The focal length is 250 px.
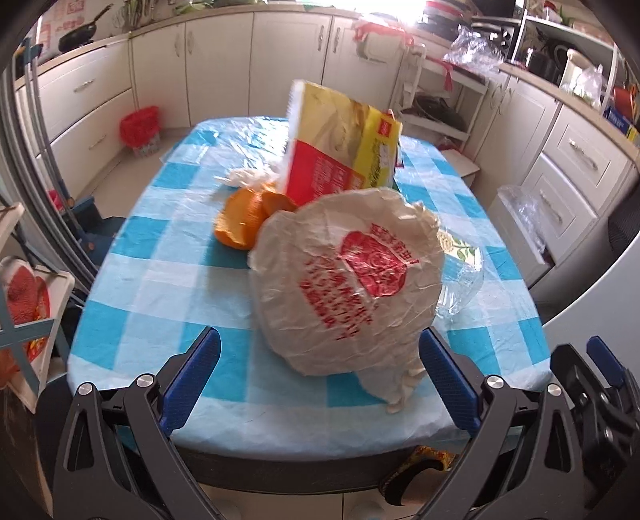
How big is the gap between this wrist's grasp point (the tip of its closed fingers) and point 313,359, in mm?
31

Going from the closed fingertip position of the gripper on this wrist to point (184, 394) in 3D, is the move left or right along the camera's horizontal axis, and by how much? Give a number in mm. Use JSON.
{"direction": "left", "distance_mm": 48}

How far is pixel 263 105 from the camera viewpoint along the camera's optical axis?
110.7 centimetres

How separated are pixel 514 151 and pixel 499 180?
0.502 feet

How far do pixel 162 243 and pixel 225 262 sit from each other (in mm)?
75

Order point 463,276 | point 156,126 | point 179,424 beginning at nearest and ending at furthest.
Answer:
point 179,424, point 463,276, point 156,126

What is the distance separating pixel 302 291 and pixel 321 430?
0.314 feet

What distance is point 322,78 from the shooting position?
98.5 centimetres

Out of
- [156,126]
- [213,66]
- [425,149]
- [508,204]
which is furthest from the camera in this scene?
[156,126]

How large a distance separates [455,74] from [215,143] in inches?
39.56

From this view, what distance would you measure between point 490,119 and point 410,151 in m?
0.81

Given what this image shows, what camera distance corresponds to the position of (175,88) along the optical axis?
949mm

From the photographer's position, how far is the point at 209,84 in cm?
97.3

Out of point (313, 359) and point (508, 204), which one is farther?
point (508, 204)

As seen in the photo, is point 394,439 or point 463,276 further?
point 463,276

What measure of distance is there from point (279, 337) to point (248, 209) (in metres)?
0.12

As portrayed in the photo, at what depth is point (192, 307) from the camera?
0.18 meters

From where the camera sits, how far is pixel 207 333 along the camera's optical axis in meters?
0.10

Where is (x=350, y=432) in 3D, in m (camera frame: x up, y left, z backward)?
(-0.117, -0.022, -0.137)

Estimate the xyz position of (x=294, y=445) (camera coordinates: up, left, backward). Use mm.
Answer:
(-121, 15, -127)

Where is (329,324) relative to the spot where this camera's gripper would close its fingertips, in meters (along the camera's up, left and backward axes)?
(-0.003, -0.007, -0.010)

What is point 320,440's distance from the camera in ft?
0.43

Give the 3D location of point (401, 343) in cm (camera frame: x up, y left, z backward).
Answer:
(-5.3, -5.3, -14.4)

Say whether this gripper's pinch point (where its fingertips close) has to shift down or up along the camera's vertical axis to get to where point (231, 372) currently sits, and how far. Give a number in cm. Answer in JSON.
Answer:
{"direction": "down", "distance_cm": 4.4}

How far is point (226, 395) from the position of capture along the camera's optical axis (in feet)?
0.47

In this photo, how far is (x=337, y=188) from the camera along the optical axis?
204mm

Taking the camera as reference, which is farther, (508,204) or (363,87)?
(363,87)
